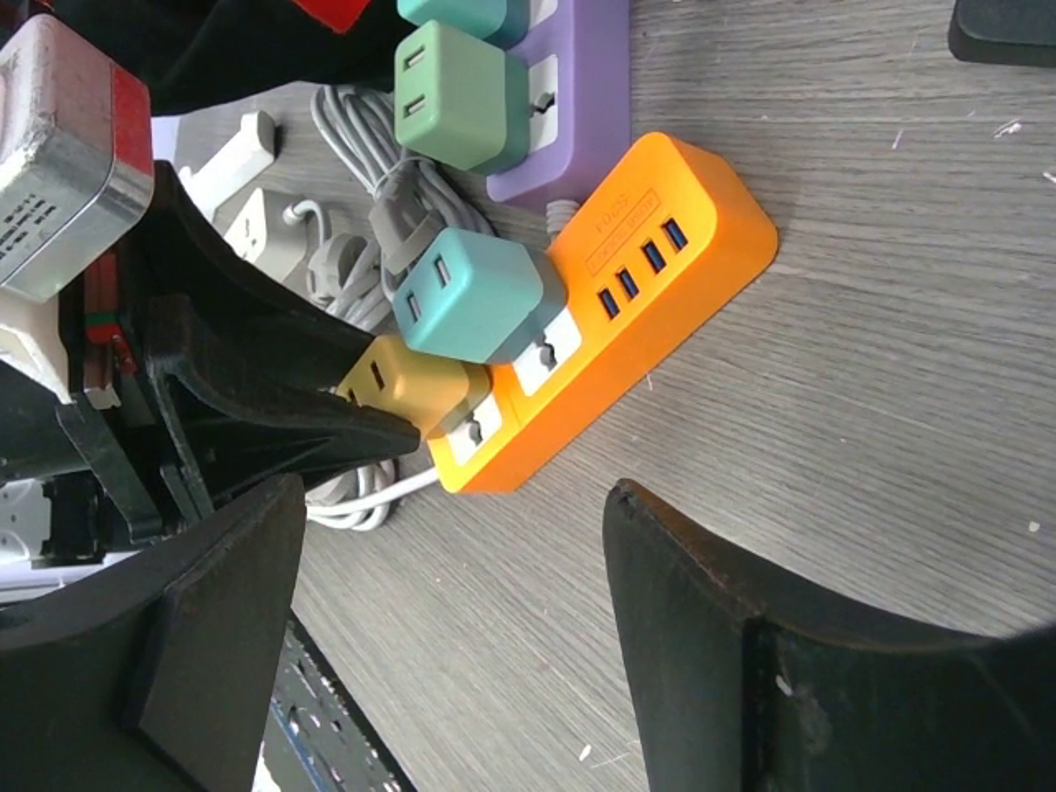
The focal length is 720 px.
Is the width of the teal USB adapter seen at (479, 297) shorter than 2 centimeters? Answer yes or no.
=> No.
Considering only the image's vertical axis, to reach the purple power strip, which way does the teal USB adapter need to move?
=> Up.
